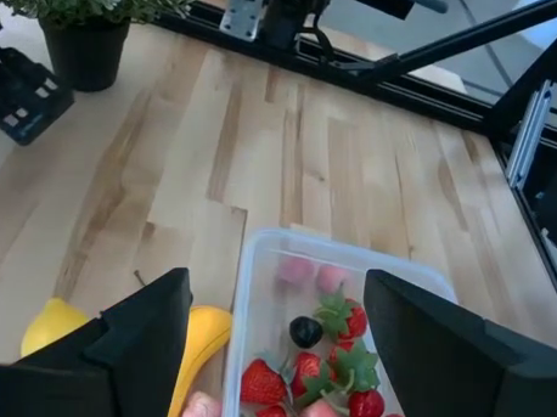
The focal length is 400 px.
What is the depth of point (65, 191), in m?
0.339
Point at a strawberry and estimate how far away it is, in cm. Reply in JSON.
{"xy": [262, 389], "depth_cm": 25.5}
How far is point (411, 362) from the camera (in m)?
0.082
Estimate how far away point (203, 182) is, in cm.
39.0
